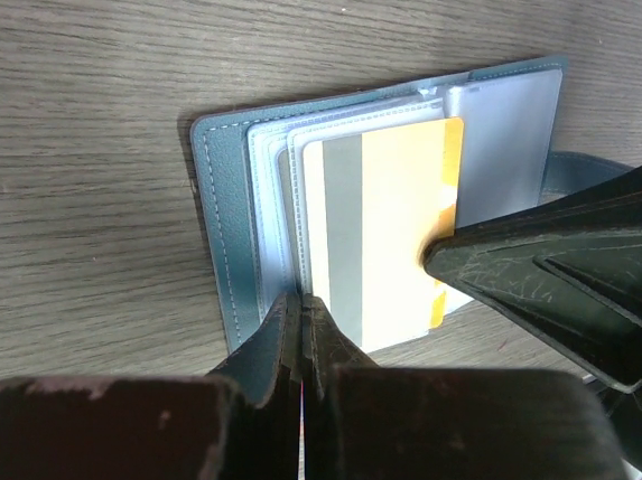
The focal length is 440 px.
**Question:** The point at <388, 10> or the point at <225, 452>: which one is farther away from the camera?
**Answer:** Between the point at <225, 452> and the point at <388, 10>, the one that lies farther from the camera is the point at <388, 10>.

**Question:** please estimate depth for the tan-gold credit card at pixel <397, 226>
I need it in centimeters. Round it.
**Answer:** Relative to the camera, the tan-gold credit card at pixel <397, 226> sits at a depth of 15 cm.

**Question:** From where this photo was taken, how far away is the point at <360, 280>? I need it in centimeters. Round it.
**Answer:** From the lens, the point at <360, 280> is about 16 cm away.

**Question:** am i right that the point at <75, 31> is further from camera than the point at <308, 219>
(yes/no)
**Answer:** no

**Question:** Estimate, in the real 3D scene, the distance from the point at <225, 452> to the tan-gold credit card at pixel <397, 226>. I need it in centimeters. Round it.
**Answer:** The straight-line distance between the point at <225, 452> and the tan-gold credit card at pixel <397, 226> is 13 cm.

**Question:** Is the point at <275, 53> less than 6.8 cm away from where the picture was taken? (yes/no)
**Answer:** no

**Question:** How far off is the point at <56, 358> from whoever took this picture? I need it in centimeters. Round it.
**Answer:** Measured from the camera, the point at <56, 358> is 12 cm away.

